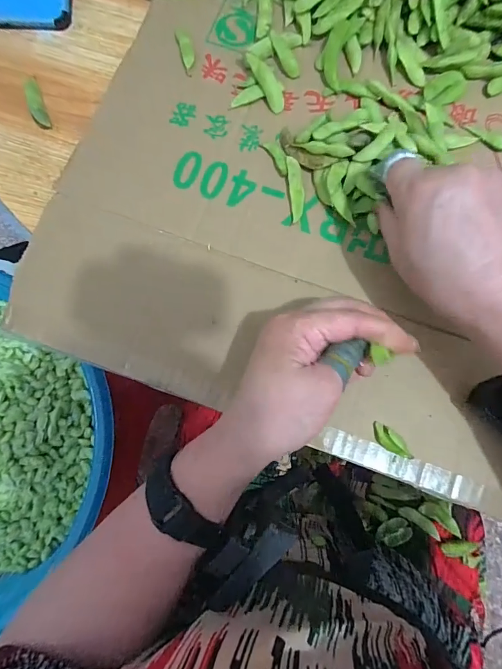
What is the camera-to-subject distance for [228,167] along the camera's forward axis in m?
0.316

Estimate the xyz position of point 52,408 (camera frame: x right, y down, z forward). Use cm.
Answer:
(-22.5, 8.3, 43.1)

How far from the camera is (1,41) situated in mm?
338

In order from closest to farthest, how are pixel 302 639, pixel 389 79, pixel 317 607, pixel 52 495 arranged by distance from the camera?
pixel 302 639, pixel 317 607, pixel 389 79, pixel 52 495

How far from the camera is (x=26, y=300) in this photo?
29.1 cm

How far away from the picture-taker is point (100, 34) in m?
0.341

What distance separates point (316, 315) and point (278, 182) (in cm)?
14.2

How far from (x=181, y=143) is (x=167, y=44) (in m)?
0.095

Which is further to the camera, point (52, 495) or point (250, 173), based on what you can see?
point (52, 495)

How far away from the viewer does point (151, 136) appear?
316mm

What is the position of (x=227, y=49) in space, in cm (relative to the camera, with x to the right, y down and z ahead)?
(-2.1, -25.0, 33.4)

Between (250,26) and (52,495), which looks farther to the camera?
(52,495)

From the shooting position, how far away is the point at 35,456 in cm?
42.4

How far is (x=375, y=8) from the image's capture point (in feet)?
1.049

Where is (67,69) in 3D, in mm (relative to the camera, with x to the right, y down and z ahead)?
(-161, -234, 335)

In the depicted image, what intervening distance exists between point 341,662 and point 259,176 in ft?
1.133

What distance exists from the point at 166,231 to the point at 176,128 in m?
0.094

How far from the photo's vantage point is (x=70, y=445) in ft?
1.447

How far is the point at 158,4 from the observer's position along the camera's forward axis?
339 millimetres

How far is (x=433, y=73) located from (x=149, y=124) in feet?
0.813

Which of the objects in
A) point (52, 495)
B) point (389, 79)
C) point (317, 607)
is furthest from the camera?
point (52, 495)

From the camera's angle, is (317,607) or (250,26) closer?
(317,607)

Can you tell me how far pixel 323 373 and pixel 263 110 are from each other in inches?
9.46
